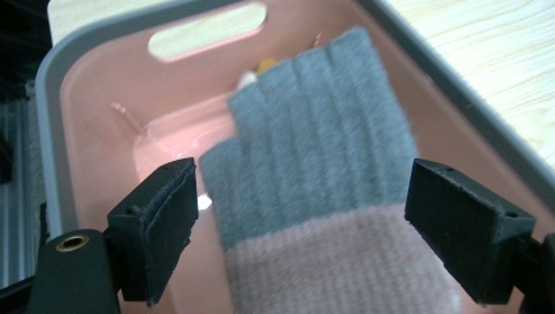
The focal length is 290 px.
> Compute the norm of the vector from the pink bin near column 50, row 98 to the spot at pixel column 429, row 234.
The distance is about 18.8 centimetres.
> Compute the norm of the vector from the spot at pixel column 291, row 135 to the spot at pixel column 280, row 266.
The distance is about 9.2 centimetres.
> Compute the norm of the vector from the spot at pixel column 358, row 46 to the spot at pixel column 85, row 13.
The distance is about 28.4 centimetres.
